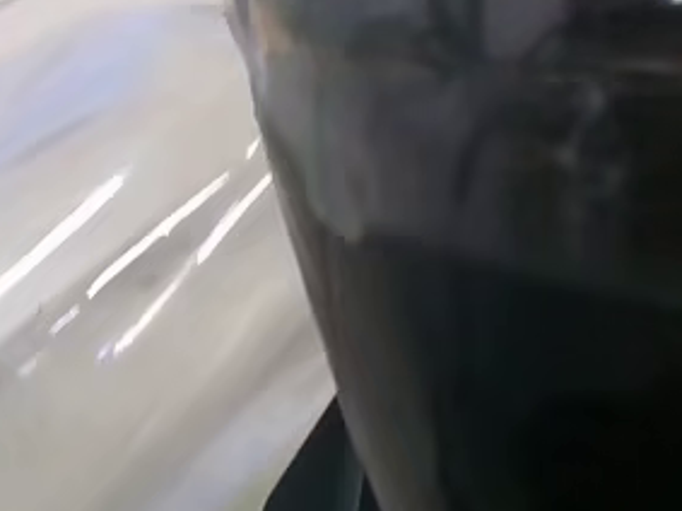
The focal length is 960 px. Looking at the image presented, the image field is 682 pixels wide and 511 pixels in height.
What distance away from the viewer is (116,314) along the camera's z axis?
0.614ft

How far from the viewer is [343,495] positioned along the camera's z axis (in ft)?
0.224

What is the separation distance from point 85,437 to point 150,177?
67 mm

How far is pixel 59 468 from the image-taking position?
0.163m

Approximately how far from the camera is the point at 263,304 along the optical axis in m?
0.185

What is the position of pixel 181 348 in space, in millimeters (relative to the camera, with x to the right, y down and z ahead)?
(-28, 17, 179)

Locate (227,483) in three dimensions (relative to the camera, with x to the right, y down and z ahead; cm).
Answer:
(-1.7, 3.6, 15.7)

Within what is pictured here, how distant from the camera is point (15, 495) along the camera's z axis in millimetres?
161

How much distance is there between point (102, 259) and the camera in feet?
0.650

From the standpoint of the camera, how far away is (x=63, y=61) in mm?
257

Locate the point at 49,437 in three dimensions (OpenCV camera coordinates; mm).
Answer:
(-48, 30, 169)

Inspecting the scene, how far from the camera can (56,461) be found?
0.540ft

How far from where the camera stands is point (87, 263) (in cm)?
19.8
